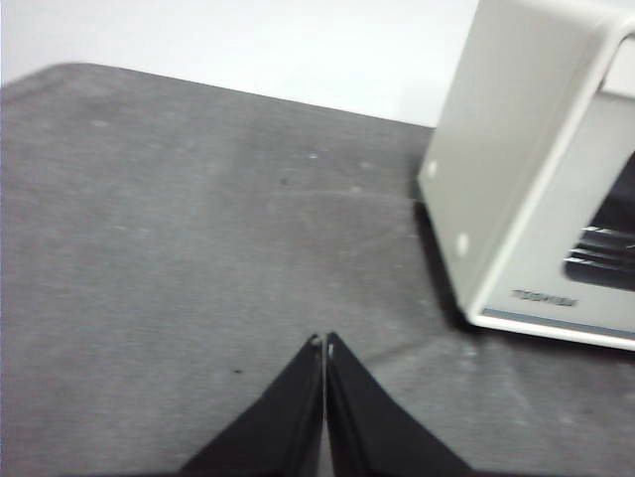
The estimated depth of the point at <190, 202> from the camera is thirty-eight centimetres.
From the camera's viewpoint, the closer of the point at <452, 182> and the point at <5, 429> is the point at <5, 429>.
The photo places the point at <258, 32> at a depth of sixty-three centimetres.
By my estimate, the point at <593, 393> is twenty-nine centimetres from the camera.
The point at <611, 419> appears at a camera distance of twenty-seven centimetres.
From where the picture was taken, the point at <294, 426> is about eight centimetres away.
